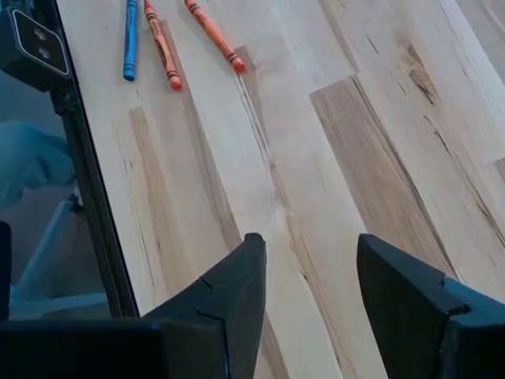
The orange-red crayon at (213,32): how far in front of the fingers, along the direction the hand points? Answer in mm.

215 millimeters

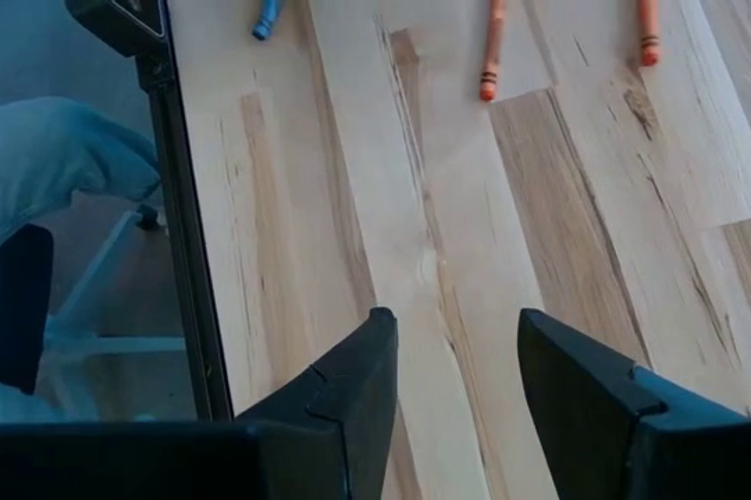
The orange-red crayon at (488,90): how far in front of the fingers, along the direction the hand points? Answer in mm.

182 millimeters

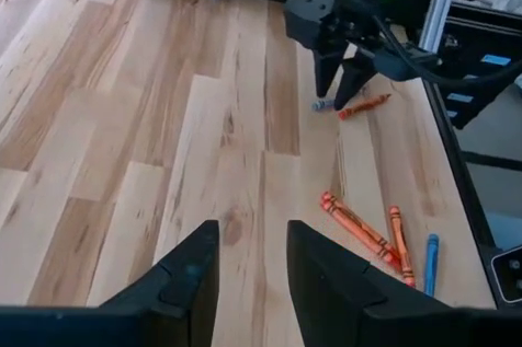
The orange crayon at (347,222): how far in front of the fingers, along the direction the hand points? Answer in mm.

213 millimeters

